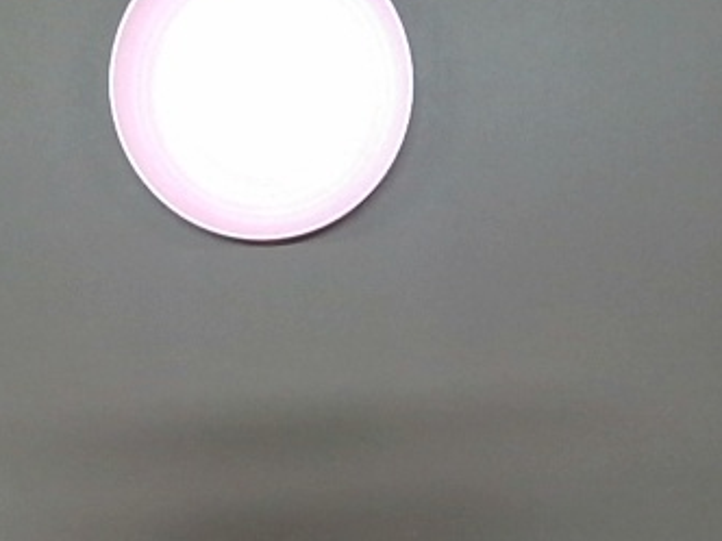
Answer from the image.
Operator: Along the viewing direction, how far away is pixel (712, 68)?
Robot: Measured from the camera, pixel (712, 68) is 58.9 cm away.
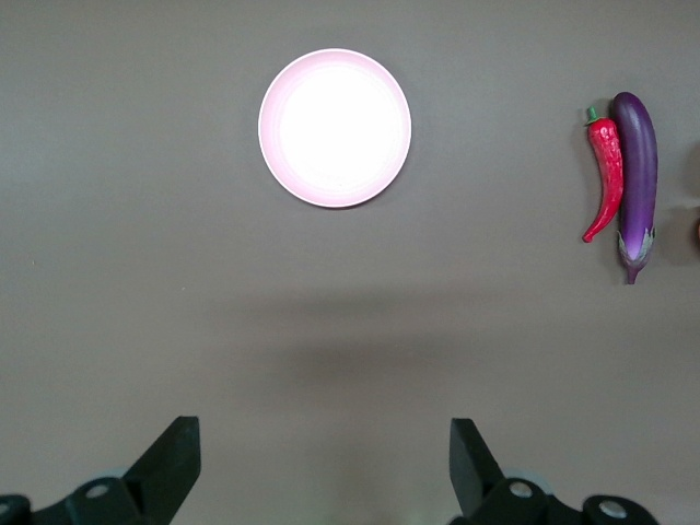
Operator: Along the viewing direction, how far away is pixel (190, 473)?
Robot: Measured from the camera, pixel (190, 473) is 14.4 cm away.
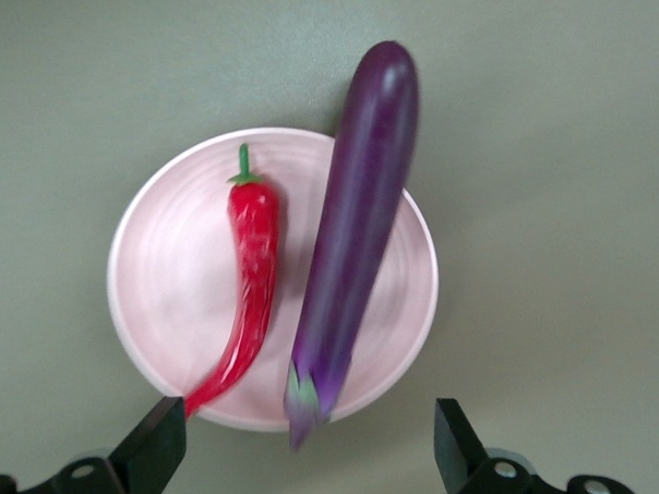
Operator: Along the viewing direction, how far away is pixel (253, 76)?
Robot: Measured from the camera, pixel (253, 76) is 24.7 cm away.
